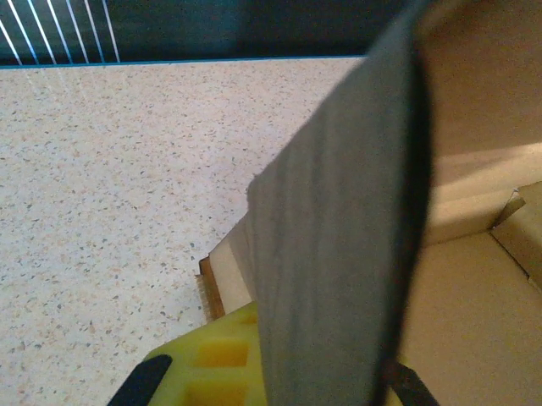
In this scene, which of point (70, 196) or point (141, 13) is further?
point (141, 13)

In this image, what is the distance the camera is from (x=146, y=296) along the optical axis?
23.6 centimetres

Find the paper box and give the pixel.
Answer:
(339,254)

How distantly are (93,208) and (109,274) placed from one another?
0.065m

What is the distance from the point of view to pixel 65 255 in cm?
24.6

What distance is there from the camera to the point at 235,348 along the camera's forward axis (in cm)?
7.3

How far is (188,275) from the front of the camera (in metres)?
0.250

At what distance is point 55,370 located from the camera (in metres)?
0.202

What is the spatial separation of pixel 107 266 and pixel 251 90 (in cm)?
26.1

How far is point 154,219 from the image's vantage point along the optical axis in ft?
0.903

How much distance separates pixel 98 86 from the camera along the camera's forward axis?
1.216 feet

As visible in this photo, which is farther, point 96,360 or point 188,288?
point 188,288

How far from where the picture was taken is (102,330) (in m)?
0.219

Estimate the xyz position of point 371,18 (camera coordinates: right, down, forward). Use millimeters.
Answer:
(145, -267, 473)

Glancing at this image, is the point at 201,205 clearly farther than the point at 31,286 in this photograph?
Yes

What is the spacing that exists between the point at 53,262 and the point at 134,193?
0.082 m

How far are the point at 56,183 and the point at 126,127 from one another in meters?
0.089

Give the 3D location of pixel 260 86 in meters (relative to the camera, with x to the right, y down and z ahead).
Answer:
(-0.013, -0.144, 0.409)
